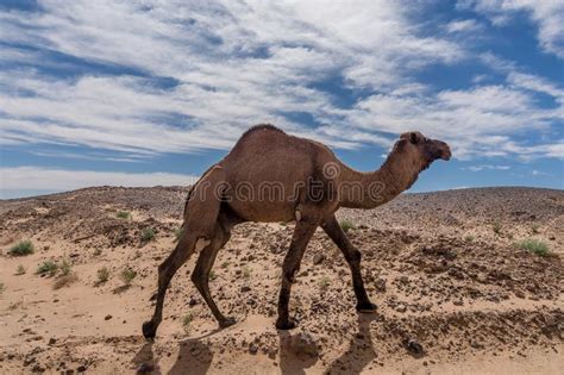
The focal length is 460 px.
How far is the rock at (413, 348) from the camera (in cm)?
612.5
